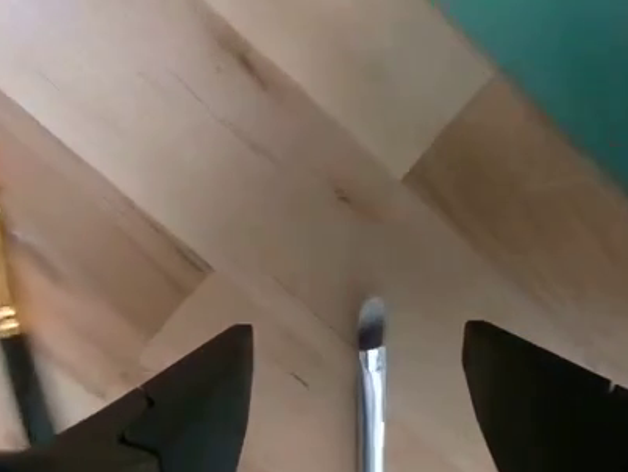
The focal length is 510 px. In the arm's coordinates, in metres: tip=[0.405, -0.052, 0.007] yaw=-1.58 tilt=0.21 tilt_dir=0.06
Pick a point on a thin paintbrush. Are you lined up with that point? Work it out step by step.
Thin paintbrush: at (367, 394)
Where the gripper would land: (363, 321)
Offset right in the picture ≈ 0.001 m
Offset up in the picture ≈ -0.019 m
Picture right, in the arm's axes = (cos(yaw), sin(yaw)) = (cos(-1.58), sin(-1.58)) = (-0.009, -1.000)
Picture up, in the arm's axes = (-sin(yaw), cos(yaw)) = (1.000, -0.009)
Move = offset right × picture right + offset up × picture up = 0.001 × (-0.009, -1.000) + (-0.019) × (1.000, -0.009) = (-0.019, -0.001) m
Goal = tip + move = (0.405, -0.052) + (-0.019, -0.001) = (0.386, -0.053) m
Length of the move = √((-0.019)² + (-0.001)²) = 0.019 m
Lined up (within 0.02 m)? 0.019 < 0.02, so yes
